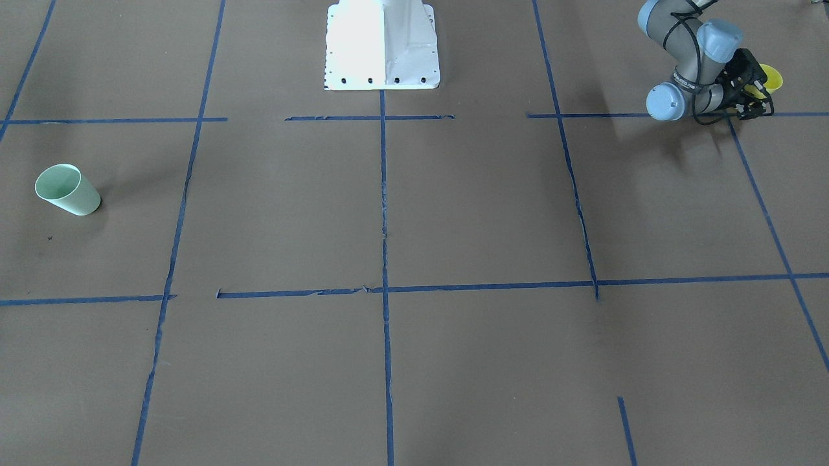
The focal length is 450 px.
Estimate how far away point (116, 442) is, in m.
0.713
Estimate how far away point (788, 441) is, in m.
0.755
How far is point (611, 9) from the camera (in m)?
1.177
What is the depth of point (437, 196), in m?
0.919
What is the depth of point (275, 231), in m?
0.877
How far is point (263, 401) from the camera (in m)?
0.749
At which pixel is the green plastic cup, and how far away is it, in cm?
(64, 186), 84.8 cm
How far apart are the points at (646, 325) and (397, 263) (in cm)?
47.5
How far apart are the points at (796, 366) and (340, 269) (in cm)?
84.8
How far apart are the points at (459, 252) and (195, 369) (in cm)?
50.9
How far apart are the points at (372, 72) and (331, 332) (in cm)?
59.1
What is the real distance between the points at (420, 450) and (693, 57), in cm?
86.3
